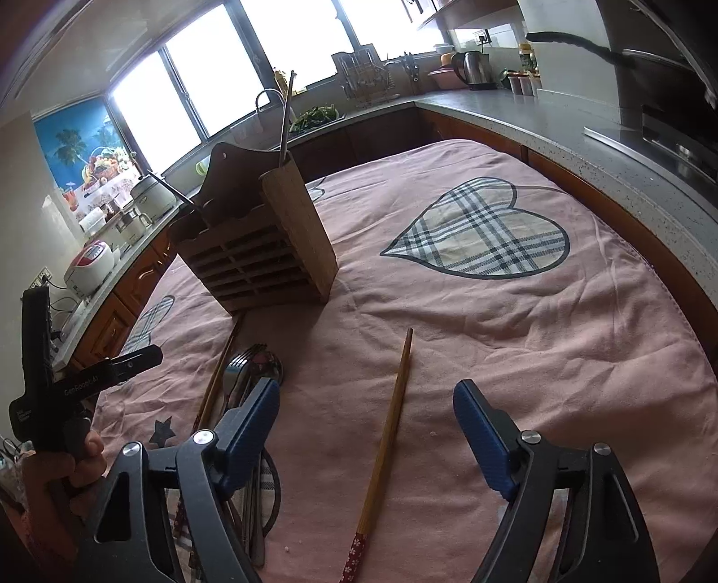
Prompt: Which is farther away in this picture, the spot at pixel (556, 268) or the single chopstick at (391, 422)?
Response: the spot at pixel (556, 268)

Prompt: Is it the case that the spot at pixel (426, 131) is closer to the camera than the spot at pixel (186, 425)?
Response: no

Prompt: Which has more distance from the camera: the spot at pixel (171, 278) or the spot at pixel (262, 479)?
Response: the spot at pixel (171, 278)

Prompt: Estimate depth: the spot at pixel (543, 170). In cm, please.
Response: 34.3 cm

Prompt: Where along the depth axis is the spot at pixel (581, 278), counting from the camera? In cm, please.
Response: 17.7 cm

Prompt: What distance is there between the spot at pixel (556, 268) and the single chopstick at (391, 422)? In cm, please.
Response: 18.3 cm

